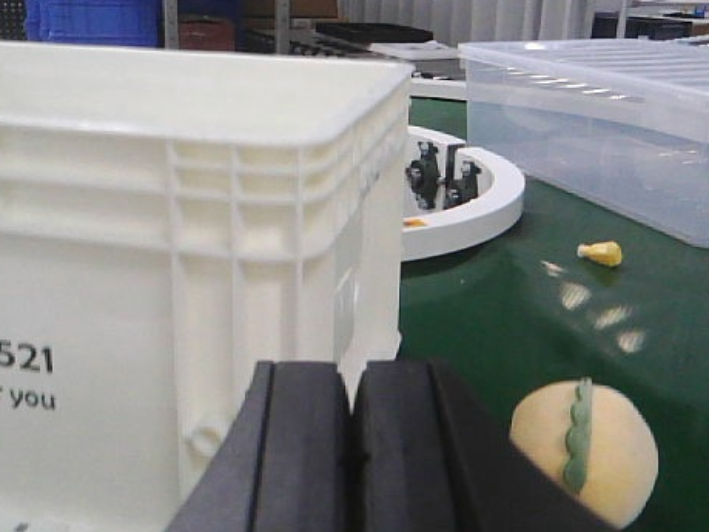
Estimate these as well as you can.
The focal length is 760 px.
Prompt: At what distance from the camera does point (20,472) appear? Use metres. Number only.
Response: 0.398

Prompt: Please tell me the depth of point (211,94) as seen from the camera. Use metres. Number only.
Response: 0.584

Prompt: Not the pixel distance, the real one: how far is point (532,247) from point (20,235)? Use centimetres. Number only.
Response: 61.4

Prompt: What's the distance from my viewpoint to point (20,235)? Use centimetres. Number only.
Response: 34.0

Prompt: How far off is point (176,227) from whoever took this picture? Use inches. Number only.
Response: 12.5

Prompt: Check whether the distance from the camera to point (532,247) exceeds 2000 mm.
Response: no

